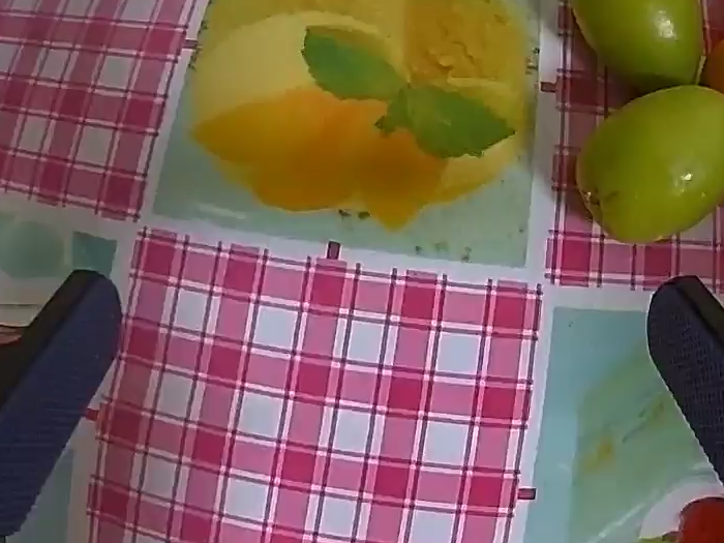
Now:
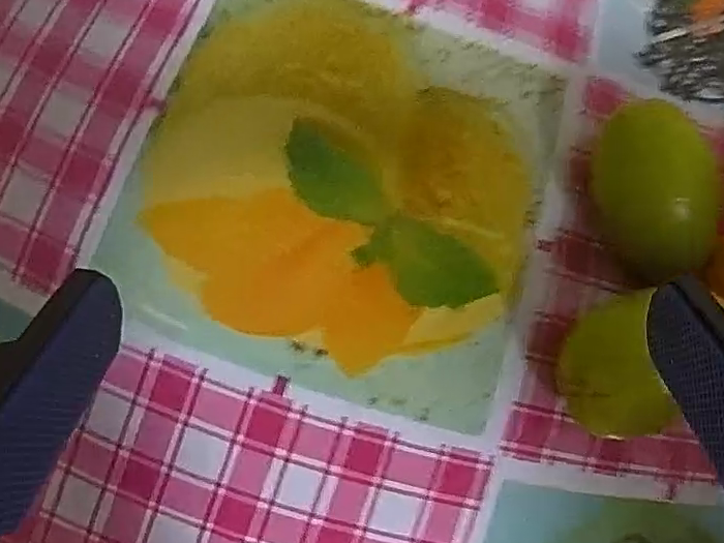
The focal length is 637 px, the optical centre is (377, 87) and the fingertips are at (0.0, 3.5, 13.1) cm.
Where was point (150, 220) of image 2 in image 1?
[201, 135]
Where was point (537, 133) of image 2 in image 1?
out of view
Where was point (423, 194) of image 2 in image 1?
[428, 64]
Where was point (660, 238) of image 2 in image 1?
[652, 55]
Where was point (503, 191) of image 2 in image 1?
[500, 47]
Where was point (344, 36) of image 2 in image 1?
out of view
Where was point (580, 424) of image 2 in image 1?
[619, 241]
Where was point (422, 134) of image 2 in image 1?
[418, 16]
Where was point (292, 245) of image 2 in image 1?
[322, 128]
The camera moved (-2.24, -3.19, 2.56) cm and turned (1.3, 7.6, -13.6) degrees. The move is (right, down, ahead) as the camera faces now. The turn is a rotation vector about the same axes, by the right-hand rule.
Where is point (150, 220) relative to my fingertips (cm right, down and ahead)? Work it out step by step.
In image 1: (201, 135)
Lens distortion: large, but it mostly cancels out here
Corrected for the turn = (201, 135) rotated by (-1.3, -7.6, 13.6) degrees = (98, 97)
Shift in y = 97 − 220 = -123 px
Pixels from centre = 97 − 87 = 10 px
Depth = (focal length × move down − pixels from centre × move ahead) / shift = (637 × (-3.19) − 10 × 2.56) / (-123) = (-2032.03 − 25.6) / (-123) = -2057.63 / (-123) = 16.7 cm
Right of the camera ≈ -6.3 cm
Down from the camera ≈ 3.7 cm
From the fingertips = (right, down, depth) − fingertips = (-6.3, 3.7, 16.7) − (0.0, 3.5, 13.1) = (-6.3, 0.2, 3.6) cm
Would closing now pinch that exact spot? no
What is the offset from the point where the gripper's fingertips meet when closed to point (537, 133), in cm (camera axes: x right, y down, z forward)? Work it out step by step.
In image 1: out of view, so can't triangulate
Depth by eye ≈ 19.0 cm
Right of the camera = (x − centre x) × depth / focal length = (537 − 377) × 19.0 / 637 = 4.8 cm
Down from the camera = (y − centre y) × depth / focal length = (133 − 87) × 19.0 / 637 = 1.4 cm
From the fingertips = (right, down, depth) − fingertips = (4.8, 1.4, 19.0) − (0.0, 3.5, 13.1) = (4.8, -2.1, 5.9) cm
Would closing now pinch that exact spot? no
